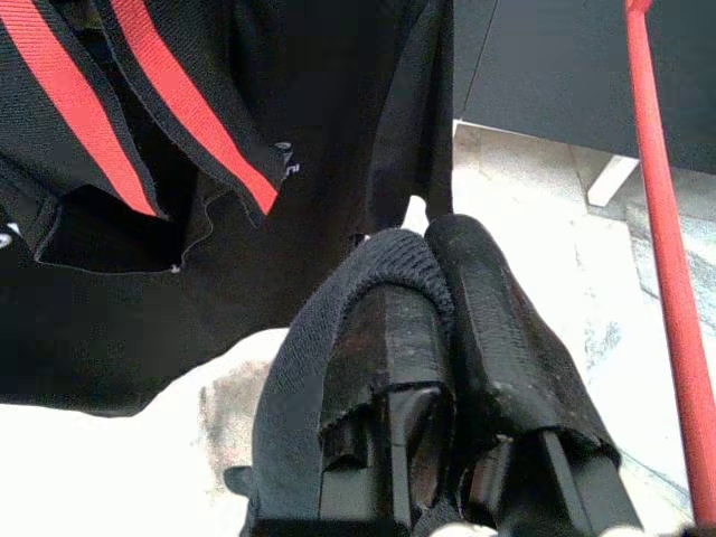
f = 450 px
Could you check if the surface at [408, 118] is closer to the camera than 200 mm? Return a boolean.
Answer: False
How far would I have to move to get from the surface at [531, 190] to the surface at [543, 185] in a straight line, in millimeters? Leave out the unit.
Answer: 39
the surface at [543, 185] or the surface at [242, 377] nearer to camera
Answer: surface at [242, 377]
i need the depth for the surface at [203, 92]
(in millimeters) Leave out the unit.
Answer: 153
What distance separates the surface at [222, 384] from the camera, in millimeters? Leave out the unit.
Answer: 770
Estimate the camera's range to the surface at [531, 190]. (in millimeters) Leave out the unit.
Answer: 1114
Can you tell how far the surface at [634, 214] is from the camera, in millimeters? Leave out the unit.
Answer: 1094
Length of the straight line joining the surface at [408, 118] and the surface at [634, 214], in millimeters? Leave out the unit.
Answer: 1037
